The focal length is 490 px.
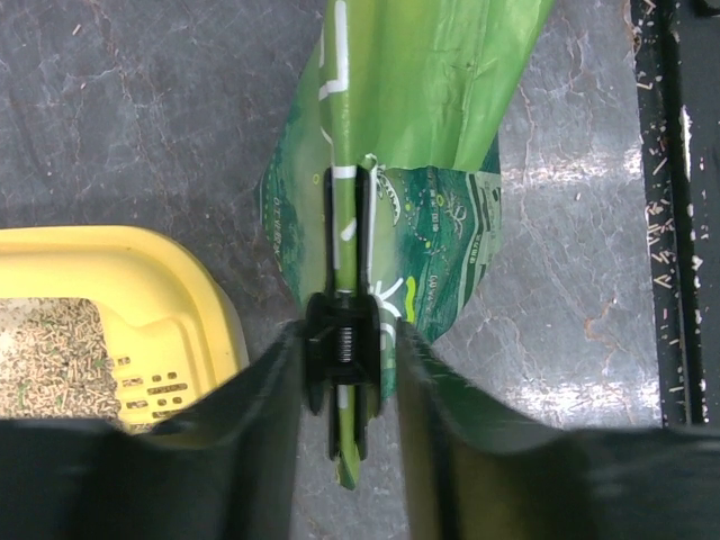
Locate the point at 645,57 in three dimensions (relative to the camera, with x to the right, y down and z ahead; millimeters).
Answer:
(178, -132, 301)

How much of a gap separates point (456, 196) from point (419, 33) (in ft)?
0.24

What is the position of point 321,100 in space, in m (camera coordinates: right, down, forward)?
(-0.011, -0.046, 0.132)

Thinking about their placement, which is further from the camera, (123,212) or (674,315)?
(123,212)

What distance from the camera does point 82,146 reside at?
35.6cm

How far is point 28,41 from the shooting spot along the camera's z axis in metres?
0.36

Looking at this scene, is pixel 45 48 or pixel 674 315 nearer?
pixel 674 315

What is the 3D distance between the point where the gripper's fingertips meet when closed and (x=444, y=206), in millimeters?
82

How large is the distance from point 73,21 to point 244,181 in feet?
0.59

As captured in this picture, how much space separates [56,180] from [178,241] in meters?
0.11

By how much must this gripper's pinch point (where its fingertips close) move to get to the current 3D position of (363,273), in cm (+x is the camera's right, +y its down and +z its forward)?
(0.4, -1.8, -0.9)

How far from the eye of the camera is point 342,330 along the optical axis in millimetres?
139

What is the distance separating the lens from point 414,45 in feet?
0.53

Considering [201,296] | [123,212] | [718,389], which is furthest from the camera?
[123,212]

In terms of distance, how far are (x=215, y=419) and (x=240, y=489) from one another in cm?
2.2

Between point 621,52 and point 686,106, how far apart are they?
51mm

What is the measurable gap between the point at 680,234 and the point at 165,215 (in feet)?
1.12

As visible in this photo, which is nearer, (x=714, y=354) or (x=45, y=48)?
(x=714, y=354)

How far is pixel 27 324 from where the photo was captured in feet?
1.18

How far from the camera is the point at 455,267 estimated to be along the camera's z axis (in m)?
0.23

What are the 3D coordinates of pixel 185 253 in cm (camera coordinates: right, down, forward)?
(-9.3, -0.9, 25.8)

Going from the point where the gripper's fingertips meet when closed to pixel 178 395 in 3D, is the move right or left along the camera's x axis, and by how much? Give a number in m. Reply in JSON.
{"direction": "left", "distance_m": 0.091}

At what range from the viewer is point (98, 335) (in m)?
0.34

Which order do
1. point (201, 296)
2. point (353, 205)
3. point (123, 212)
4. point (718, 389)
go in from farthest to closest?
point (123, 212) → point (718, 389) → point (201, 296) → point (353, 205)

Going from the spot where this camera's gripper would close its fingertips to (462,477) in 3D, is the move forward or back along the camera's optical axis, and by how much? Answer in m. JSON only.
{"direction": "back", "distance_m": 0.095}

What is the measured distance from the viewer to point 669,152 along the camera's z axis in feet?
0.98

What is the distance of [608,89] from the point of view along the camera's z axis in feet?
0.99
